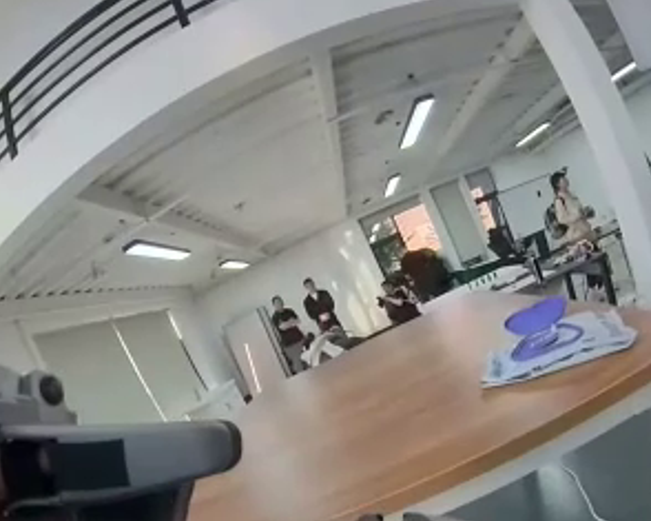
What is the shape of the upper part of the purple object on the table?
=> Round
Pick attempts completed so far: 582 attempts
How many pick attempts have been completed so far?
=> 582 attempts
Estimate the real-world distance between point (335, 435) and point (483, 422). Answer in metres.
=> 0.29 m
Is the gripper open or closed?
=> It cannot be determined from this view
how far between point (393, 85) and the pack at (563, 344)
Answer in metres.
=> 3.54 m
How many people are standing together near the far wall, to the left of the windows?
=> Two people
